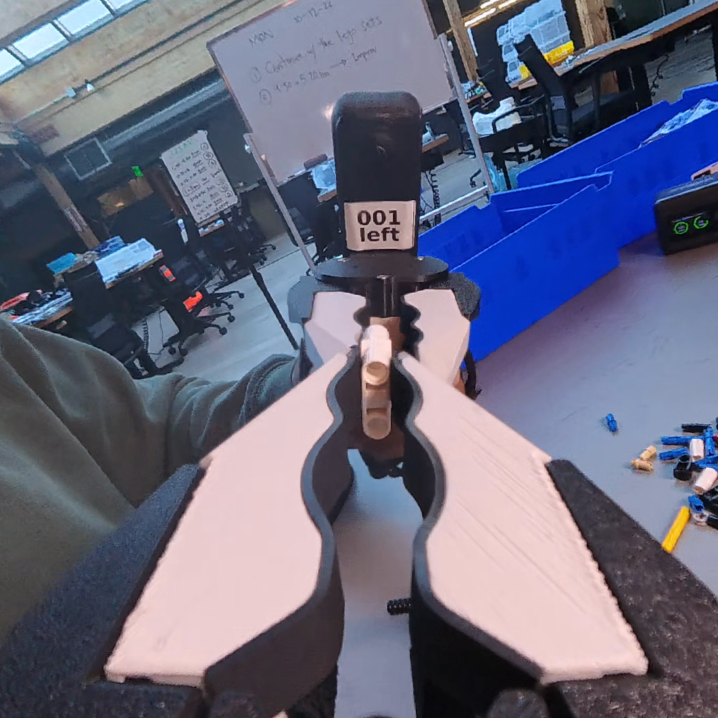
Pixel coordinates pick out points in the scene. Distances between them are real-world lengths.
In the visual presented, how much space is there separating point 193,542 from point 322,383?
0.049m

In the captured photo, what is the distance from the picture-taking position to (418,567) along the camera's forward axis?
74mm

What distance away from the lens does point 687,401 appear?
0.363m

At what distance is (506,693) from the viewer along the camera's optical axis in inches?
2.24

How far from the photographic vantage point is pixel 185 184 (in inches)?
100.60

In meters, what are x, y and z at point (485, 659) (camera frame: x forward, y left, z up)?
(0.063, -0.016, -0.037)

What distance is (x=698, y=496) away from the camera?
0.282 meters

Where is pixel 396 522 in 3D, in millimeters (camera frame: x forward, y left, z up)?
(384, -29, -121)

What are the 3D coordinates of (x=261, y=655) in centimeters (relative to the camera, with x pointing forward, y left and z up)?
(6.3, 1.1, -3.6)

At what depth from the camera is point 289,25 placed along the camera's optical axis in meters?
2.383

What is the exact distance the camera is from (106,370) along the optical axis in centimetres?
46.7

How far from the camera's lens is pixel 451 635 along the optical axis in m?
0.066

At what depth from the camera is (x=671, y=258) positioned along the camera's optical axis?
1.886 feet

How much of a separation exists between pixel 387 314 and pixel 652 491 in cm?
18.8

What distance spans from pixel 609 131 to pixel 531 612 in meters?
0.902
